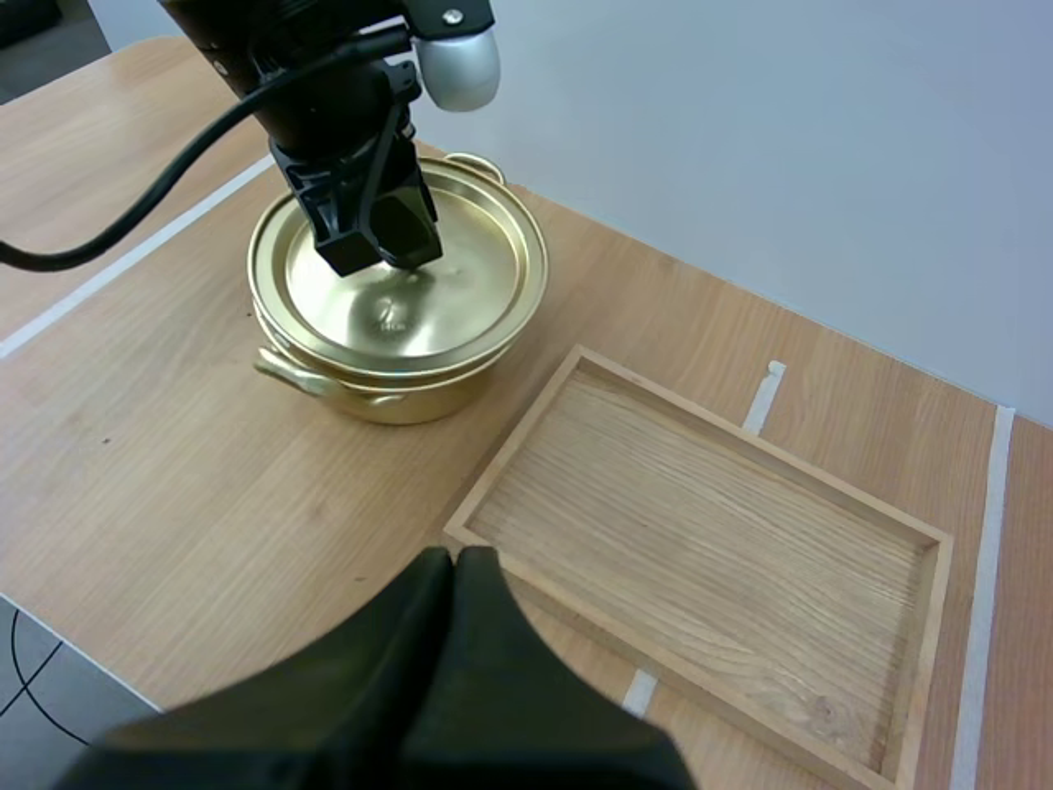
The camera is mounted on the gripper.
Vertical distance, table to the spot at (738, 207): 6.5 centimeters.
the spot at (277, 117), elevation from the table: 20.0 centimeters.
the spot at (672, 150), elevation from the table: 8.7 centimeters.
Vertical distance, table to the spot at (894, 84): 17.9 centimeters.
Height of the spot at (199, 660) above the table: 0.0 centimeters.
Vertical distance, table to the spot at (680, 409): 2.1 centimeters.
